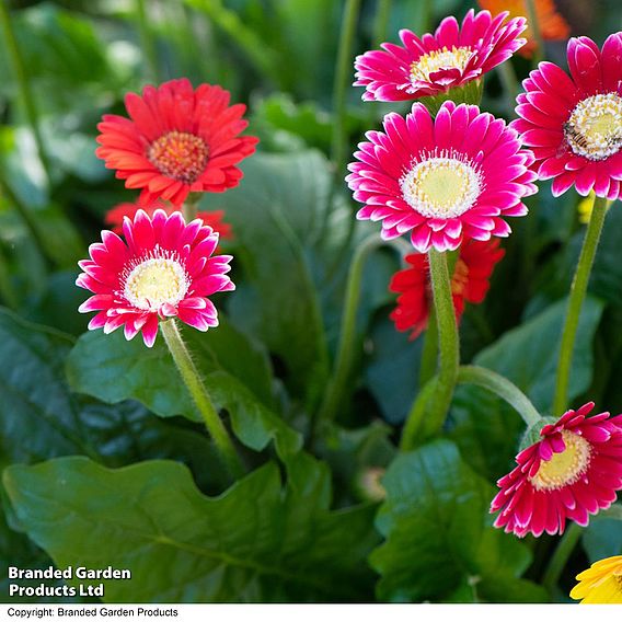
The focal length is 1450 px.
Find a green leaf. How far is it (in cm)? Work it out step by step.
Pixel: (197, 532)
Edges: (13, 506), (365, 552)
Apparent size = √((365 - 13)² + (552 - 506)²) = 355 px
Actual size ≈ 16.0 cm
Distance = focal length × actual size / apparent size = 1450 × 16.0 / 355 = 65.4 cm
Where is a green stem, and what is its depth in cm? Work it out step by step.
Pixel: (577, 302)
Edges: (555, 414), (599, 197)
Apparent size = √((599 - 555)² + (414 - 197)²) = 221 px
Actual size ≈ 9.2 cm
Distance = focal length × actual size / apparent size = 1450 × 9.2 / 221 = 60.4 cm
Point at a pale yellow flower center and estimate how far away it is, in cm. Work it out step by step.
Pixel: (441, 187)
Edges: (401, 188), (481, 185)
Apparent size = √((481 - 401)² + (188 - 185)²) = 80 px
Actual size ≈ 3.0 cm
Distance = focal length × actual size / apparent size = 1450 × 3.0 / 80 = 54.4 cm
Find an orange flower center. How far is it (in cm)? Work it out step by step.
Pixel: (180, 156)
Edges: (149, 148), (206, 162)
Apparent size = √((206 - 149)² + (162 - 148)²) = 59 px
Actual size ≈ 2.5 cm
Distance = focal length × actual size / apparent size = 1450 × 2.5 / 59 = 61.4 cm
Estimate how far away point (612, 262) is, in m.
0.74
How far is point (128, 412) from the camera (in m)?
0.70
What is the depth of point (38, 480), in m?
0.63
